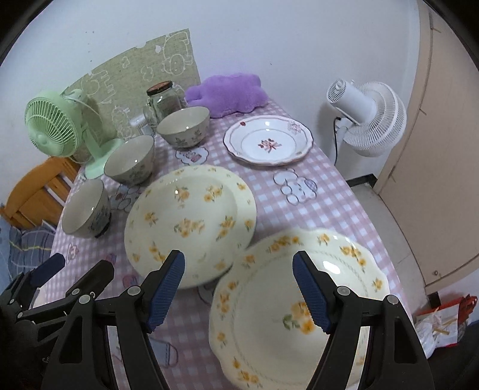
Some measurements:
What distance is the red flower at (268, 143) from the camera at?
36.5 centimeters
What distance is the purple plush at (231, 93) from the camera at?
42.3 centimeters
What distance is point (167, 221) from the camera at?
28.1 centimeters
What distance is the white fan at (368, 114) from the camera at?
41.7 centimeters
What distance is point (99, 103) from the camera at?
39.3 centimeters
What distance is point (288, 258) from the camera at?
20.6 centimeters
